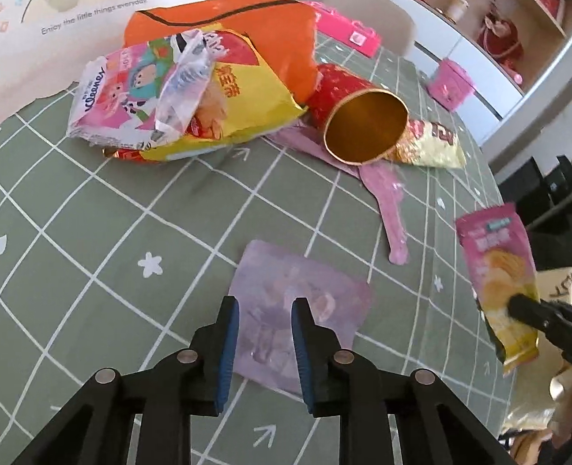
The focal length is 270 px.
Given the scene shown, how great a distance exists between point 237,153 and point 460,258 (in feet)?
0.741

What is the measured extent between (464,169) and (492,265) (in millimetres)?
237

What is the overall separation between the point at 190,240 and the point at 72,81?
0.197 m

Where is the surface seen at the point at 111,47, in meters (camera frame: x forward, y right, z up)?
(0.176, -0.164, 0.181)

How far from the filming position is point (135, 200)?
0.139m

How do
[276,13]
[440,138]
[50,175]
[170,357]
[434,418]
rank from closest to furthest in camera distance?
[434,418], [170,357], [50,175], [276,13], [440,138]

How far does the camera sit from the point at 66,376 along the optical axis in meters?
0.084

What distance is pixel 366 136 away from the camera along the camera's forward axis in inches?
8.04

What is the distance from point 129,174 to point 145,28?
0.122m

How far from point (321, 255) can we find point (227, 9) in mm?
198

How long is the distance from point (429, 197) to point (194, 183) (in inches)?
8.77

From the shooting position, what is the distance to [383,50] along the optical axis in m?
0.505

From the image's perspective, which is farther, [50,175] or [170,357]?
[50,175]

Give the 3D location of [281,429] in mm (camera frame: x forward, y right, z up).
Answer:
(113, 0, -101)

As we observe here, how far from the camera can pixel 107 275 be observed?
116 millimetres

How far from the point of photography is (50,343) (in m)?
0.088

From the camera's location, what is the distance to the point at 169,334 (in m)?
0.116

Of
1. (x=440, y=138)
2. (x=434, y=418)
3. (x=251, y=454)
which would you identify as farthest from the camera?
(x=440, y=138)

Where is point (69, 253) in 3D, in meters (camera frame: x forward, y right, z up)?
(0.111, -0.115, -0.011)

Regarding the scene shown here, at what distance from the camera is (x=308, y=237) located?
0.563ft

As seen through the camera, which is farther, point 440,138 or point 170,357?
point 440,138

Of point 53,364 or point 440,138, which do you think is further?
point 440,138

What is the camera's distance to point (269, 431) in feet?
0.362
